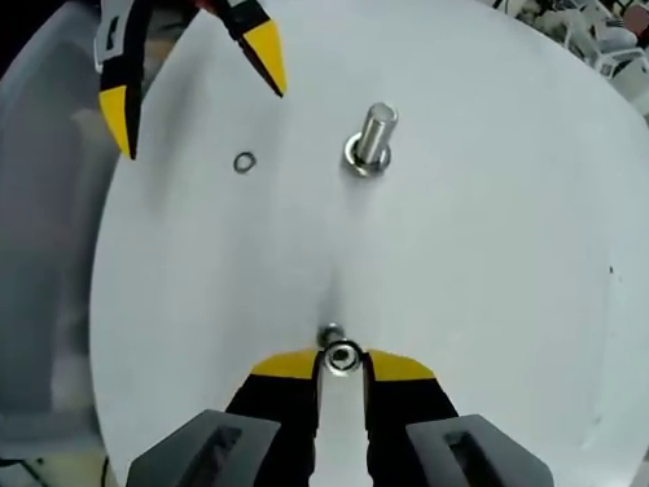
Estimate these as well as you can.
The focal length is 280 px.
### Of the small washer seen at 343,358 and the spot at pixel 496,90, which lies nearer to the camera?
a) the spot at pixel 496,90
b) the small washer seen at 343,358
b

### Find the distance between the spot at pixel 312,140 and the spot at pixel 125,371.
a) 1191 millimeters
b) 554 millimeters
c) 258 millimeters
c

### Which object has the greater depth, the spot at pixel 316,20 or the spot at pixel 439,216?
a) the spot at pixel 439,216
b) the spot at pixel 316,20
b

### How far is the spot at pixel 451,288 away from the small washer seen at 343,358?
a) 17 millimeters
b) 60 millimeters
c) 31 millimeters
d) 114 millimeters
d

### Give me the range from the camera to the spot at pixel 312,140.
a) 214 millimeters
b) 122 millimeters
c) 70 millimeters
a

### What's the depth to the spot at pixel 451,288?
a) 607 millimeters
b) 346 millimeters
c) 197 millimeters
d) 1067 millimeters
c

